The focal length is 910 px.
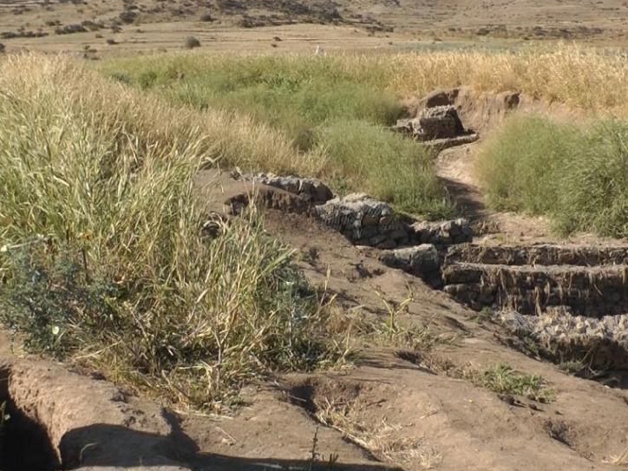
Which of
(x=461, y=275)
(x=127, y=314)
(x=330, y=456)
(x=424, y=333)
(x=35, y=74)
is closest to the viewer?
(x=330, y=456)

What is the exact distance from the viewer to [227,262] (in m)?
5.20

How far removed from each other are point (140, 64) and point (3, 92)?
1160 cm

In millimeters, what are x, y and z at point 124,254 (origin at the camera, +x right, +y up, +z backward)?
(-1088, -110, -5393)

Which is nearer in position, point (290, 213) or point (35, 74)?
point (290, 213)

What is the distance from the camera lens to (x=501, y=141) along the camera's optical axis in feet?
43.1

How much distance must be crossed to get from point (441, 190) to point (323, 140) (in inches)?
85.8

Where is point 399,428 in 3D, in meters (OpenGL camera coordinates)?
(0.43, -0.96, -4.54)

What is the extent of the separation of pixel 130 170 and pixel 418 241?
3.11 m

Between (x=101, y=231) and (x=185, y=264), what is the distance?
605 millimetres

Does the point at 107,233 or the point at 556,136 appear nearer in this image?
the point at 107,233

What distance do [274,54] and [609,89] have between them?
9839mm

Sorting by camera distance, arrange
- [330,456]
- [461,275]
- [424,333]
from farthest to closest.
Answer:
[461,275] > [424,333] > [330,456]

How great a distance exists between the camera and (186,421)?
435 centimetres

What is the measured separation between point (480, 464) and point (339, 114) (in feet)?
41.7

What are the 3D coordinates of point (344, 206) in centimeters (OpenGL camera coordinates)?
(31, 29, -923)

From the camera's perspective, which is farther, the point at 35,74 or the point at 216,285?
the point at 35,74

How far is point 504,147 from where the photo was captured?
12887mm

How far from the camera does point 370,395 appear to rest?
4865 mm

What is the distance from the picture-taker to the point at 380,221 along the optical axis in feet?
30.2

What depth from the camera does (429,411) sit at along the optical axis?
4.63 meters

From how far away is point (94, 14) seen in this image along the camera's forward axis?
52.6 metres

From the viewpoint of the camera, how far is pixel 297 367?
5.06 metres
